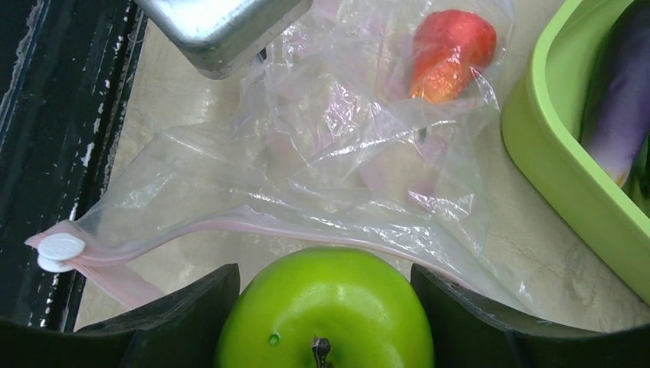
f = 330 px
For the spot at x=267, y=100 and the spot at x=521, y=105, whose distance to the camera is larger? the spot at x=267, y=100
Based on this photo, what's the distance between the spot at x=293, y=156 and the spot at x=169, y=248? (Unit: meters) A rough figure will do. 0.11 m
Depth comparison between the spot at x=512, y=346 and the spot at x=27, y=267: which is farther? the spot at x=27, y=267
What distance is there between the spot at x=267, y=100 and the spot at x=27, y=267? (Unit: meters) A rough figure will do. 0.20 m
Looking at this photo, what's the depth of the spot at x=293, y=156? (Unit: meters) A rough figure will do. 0.26 m
